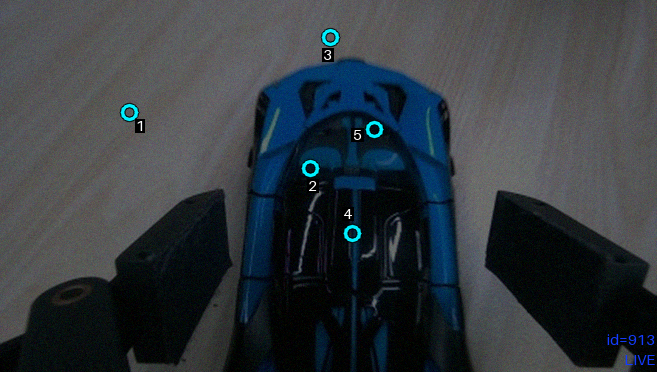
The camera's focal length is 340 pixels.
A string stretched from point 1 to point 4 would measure 11.5 cm.
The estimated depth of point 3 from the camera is 15.9 cm.
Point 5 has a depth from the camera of 11.3 cm.
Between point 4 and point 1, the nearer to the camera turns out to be point 4.
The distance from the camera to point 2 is 10.5 cm.
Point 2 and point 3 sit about 8.4 cm from each other.
